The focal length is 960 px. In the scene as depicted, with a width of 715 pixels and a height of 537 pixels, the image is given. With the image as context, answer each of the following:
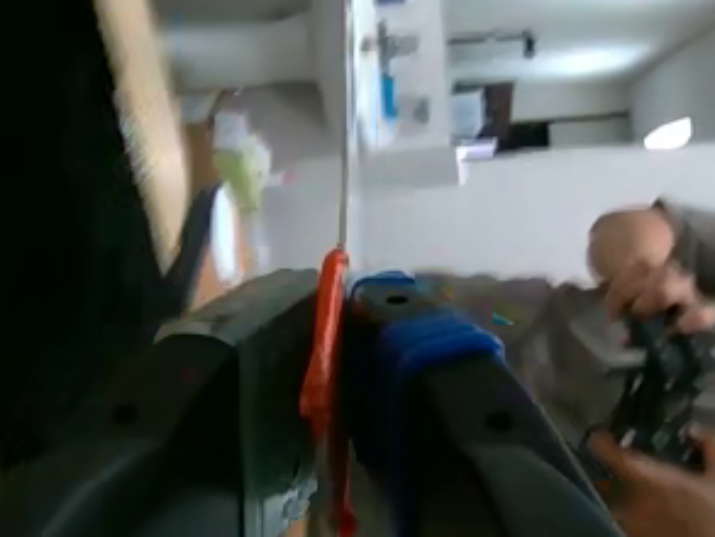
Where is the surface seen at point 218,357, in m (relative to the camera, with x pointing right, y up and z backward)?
(-0.013, -0.009, -0.093)

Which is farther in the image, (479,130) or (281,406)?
(479,130)

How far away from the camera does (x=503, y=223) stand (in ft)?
8.02

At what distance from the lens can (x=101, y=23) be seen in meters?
0.20

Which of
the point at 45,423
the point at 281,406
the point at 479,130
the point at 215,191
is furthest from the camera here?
the point at 479,130

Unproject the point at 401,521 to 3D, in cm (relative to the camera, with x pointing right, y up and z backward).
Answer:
(0.5, -2.6, -9.8)

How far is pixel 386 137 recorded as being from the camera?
235.3 centimetres

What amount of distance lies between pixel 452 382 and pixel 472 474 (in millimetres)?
13

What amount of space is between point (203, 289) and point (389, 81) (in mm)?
1865

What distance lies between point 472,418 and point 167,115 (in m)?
0.56

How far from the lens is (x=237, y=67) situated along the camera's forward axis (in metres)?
2.25

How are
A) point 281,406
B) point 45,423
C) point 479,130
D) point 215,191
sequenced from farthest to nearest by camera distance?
point 479,130 > point 215,191 > point 45,423 > point 281,406

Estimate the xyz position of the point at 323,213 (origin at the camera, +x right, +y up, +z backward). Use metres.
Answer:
(-0.079, 0.133, -2.332)

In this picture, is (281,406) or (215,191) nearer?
(281,406)

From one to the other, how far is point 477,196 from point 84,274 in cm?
230.6

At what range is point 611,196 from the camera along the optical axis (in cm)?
241.2

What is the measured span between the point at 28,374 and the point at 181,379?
0.08 m

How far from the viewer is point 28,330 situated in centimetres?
15.8

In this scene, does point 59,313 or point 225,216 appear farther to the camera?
point 225,216

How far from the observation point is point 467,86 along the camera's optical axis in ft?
8.39

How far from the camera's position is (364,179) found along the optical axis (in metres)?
2.25

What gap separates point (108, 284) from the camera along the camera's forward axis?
0.18m

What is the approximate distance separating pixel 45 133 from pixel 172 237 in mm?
455
